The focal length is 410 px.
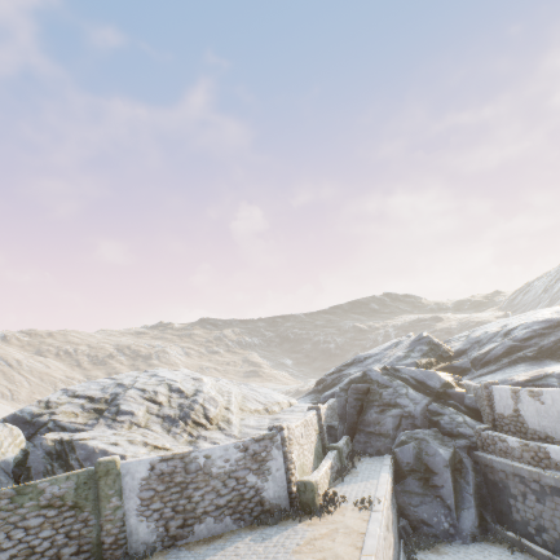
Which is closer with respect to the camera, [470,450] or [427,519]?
[427,519]

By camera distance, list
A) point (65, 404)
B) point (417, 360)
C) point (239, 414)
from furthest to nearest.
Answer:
point (417, 360)
point (239, 414)
point (65, 404)

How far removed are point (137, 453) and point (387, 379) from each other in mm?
14253

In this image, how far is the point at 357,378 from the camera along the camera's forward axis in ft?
83.3

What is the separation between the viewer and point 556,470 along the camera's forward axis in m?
14.1

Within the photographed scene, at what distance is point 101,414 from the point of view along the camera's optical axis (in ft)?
69.1

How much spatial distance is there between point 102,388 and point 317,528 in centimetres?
1654

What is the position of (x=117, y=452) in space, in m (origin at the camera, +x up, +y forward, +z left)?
(-6.60, 15.29, 6.11)

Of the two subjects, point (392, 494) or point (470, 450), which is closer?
point (392, 494)

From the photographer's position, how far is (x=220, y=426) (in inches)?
837

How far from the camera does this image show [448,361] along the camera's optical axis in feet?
100

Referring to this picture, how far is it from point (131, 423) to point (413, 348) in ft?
65.2

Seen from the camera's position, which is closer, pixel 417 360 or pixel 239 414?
pixel 239 414

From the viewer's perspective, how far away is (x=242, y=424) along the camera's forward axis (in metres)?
22.1

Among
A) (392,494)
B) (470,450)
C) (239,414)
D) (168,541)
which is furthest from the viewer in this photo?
(239,414)

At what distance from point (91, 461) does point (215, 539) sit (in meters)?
5.56

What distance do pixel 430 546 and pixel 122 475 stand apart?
1313cm

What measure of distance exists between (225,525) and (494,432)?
12.7m

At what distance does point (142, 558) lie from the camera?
39.3 ft

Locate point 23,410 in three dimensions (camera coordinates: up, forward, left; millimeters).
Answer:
(-6647, 20585, 12604)

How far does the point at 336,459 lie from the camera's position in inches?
748

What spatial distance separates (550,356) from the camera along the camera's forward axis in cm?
2628

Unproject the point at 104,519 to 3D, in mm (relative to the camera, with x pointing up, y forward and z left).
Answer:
(-7602, 12516, 5510)
